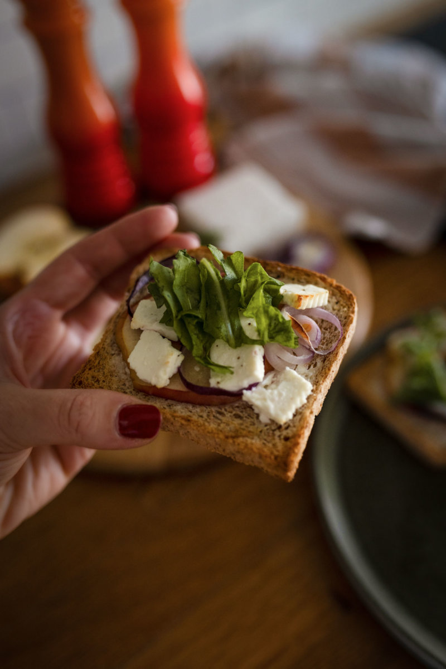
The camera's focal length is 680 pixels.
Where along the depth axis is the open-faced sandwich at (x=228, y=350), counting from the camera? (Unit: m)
0.269 m.

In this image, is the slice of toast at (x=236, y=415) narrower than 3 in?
No.

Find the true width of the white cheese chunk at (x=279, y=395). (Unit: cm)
2.0 cm.

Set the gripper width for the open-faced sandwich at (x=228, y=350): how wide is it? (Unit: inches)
3.7 in.

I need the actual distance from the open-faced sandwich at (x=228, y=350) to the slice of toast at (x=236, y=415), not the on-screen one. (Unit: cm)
2.7 cm.

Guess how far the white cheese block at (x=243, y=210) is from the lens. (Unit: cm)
48.2 cm.

